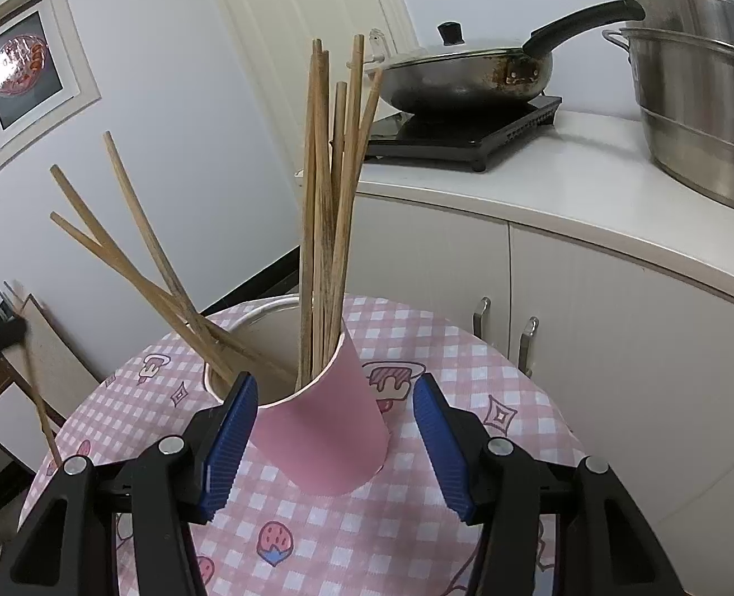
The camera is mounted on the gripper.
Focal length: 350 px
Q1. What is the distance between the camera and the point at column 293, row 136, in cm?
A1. 138.3

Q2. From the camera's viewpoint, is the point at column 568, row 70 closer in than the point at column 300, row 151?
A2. yes

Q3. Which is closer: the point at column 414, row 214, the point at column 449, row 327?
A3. point at column 449, row 327

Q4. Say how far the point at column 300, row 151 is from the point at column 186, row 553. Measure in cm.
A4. 156.9

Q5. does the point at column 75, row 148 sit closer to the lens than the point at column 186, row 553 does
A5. no

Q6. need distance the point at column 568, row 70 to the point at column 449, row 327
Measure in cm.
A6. 63.2

